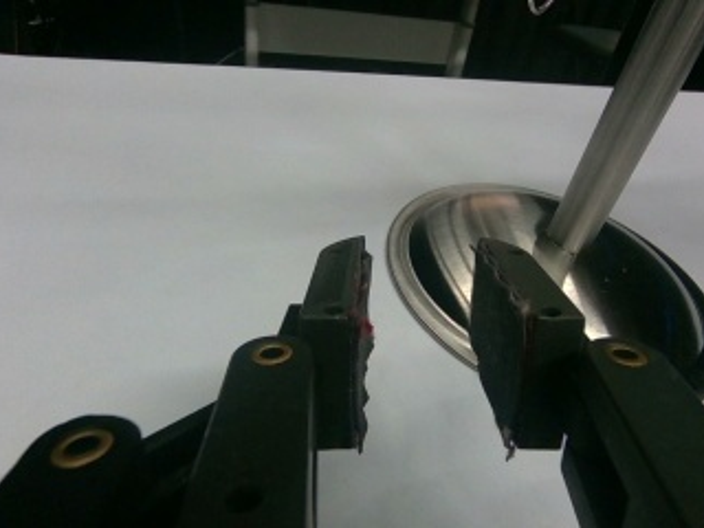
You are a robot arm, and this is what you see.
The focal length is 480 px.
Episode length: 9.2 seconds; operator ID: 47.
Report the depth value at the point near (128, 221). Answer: I'd estimate 20.4 cm.
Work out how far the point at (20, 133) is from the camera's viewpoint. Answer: Estimated at 24.6 cm.
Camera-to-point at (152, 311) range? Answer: Depth: 16.8 cm.
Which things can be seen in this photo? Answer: A black two-fingered gripper, a shiny round metal object, a metal pole and a white surface are in view.
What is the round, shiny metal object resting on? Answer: It is resting on a white surface.
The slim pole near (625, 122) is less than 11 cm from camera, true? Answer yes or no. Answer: no
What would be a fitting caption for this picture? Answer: Gripper reaching toward shiny metalware
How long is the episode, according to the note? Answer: The episode is 9.2 seconds long.
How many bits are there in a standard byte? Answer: There are eight bits in a standard byte.
